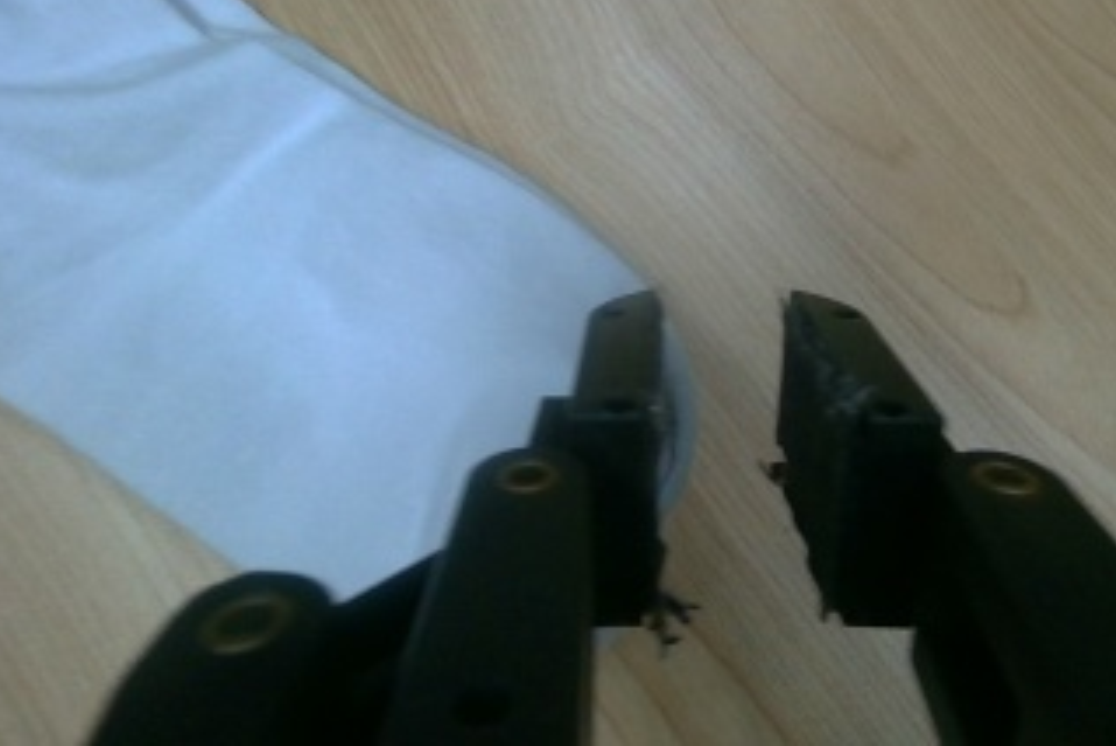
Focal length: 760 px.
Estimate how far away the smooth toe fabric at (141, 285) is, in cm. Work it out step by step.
Real size ≈ 9.1 cm
Edge pixels: (45, 425), (306, 48)
Size in pixels = √((306 - 45)² + (425 - 48)²) = 459 px
Depth = focal length · real size / size in pixels = 760 · 9.1 / 459 = 15.1 cm
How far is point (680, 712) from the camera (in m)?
0.142
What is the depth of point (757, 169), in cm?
16.8
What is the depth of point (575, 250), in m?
0.158
